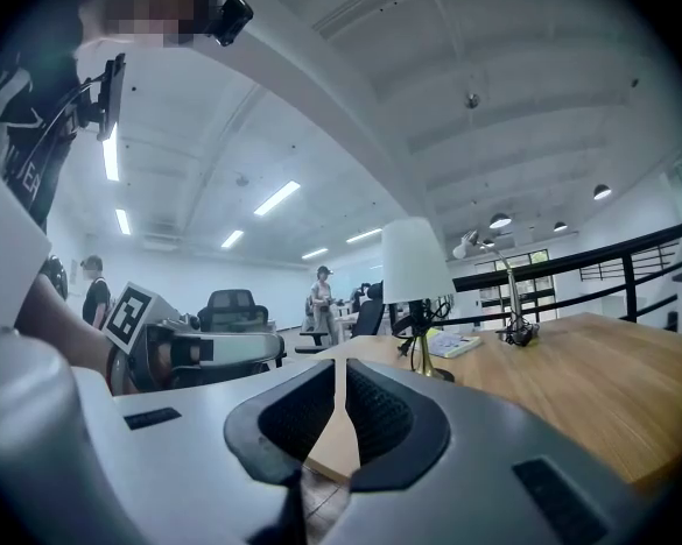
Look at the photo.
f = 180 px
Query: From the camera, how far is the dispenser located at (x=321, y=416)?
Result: I don't see the dispenser anywhere in the frame.
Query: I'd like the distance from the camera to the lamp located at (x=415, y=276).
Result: Around 0.32 m
